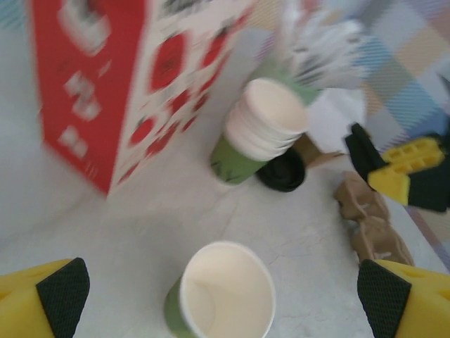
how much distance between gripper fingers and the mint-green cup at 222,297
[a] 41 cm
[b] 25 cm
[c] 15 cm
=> b
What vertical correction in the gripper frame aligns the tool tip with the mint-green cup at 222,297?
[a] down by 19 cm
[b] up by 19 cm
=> a
